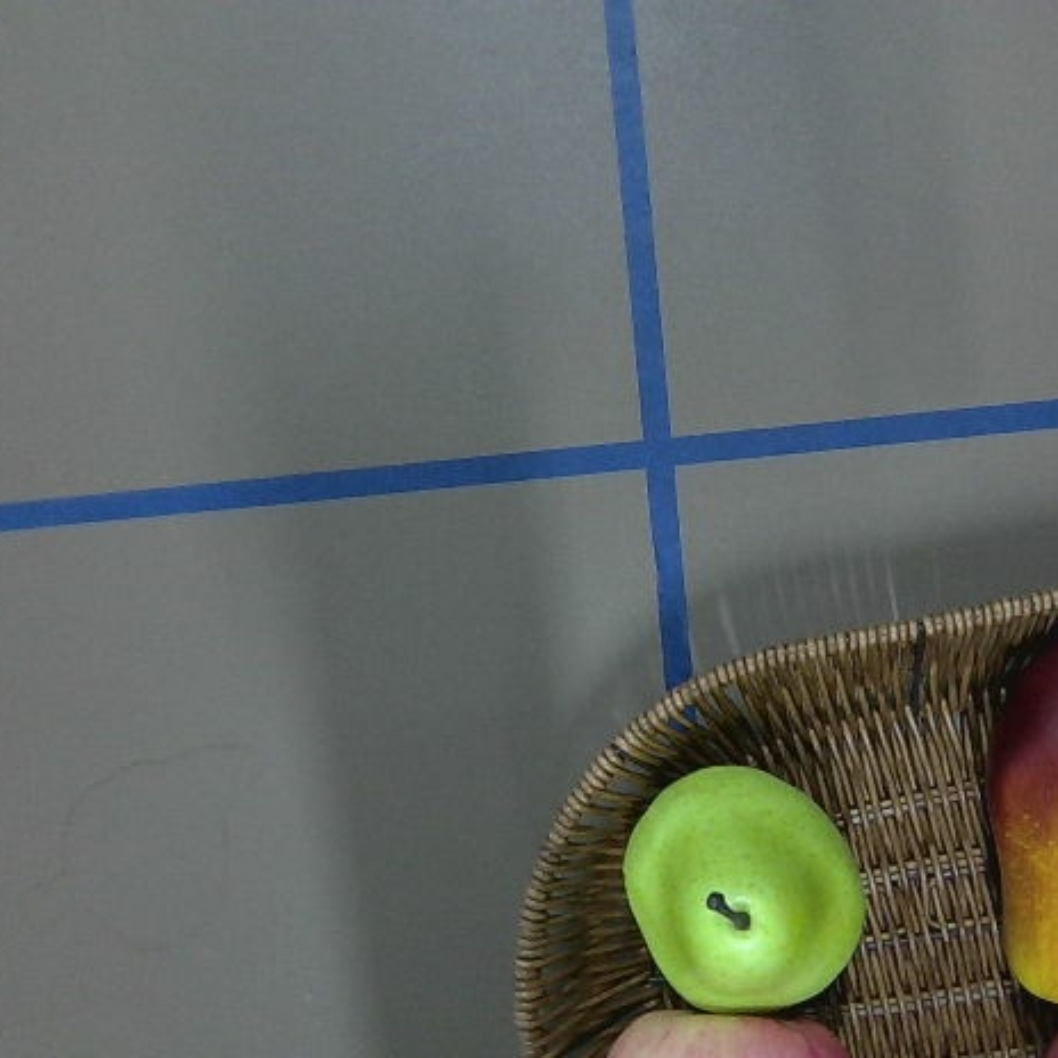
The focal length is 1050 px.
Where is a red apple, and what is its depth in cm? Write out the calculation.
Position in the image: (669, 1050)
Opposite edges: (609, 1052), (847, 1052)
Apparent span = 847 - 609 = 238 px
Real span: about 7.2 cm
Distance from the camera = focal length * real span / apparent span = 1050 * 7.2 / 238 = 31.8 cm
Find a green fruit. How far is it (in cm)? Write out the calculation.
Position in the image: (746, 894)
Opposite edges: (693, 774), (797, 1003)
Apparent span = sqrt((797 - 693)^2 + (1003 - 774)^2) = 252 px
Real span: about 7.2 cm
Distance from the camera = focal length * real span / apparent span = 1050 * 7.2 / 252 = 30.0 cm
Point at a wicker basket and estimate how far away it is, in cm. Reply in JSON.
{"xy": [872, 719], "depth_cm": 35.7}
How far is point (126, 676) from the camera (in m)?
0.381
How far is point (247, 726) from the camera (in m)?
0.380
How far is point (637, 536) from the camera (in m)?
0.372
